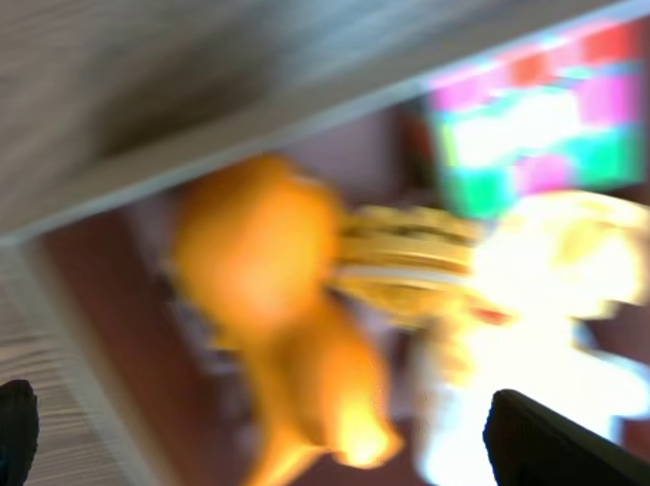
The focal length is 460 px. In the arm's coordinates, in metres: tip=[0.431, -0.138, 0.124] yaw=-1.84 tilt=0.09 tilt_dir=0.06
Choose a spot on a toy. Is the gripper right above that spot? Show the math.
Toy: at (260, 216)
Where the gripper would land: (267, 266)
Offset right in the image ≈ -0.003 m
Offset up in the image ≈ 0.017 m
Image right, in the arm's axes = (cos(yaw), sin(yaw)) = (cos(-1.84), sin(-1.84)) = (-0.266, -0.964)
Image up, in the arm's axes = (-sin(yaw), cos(yaw)) = (0.964, -0.266)
Move = offset right × image right + offset up × image up = -0.003 × (-0.266, -0.964) + 0.017 × (0.964, -0.266) = (0.017, -0.002) m
New position = tip + move = (0.431, -0.138) + (0.017, -0.002) = (0.448, -0.140) m
Length of the move = √(0.017² + (-0.002)²) = 0.017 m
Lined up (within 0.02 m)? 0.017 < 0.02, so yes
